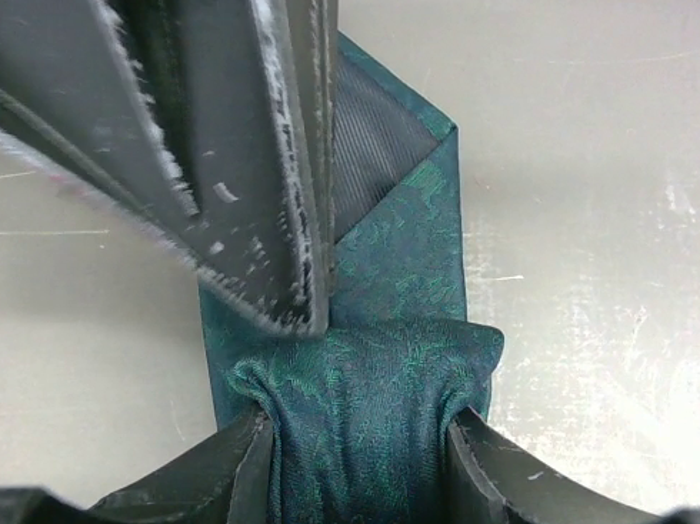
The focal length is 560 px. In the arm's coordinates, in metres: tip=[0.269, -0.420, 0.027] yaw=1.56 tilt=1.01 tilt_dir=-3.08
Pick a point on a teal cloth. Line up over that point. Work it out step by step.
Teal cloth: at (360, 401)
Spot straight below the gripper: (360, 395)
Error right in the image ≈ 0.004 m
Error up in the image ≈ -0.002 m
Image right, in the arm's axes = (cos(yaw), sin(yaw)) = (cos(1.56), sin(1.56)) = (0.011, 1.000)
Image up, in the arm's axes = (-sin(yaw), cos(yaw)) = (-1.000, 0.011)
Move = error right × image right + error up × image up = 0.004 × (0.011, 1.000) + (-0.002) × (-1.000, 0.011) = (0.002, 0.004) m
Goal = tip + move = (0.269, -0.420) + (0.002, 0.004) = (0.271, -0.416) m
Distance to move = √(0.002² + 0.004²) = 0.004 m
Lined up to begin with (within 0.02 m)? 0.004 < 0.02, so yes
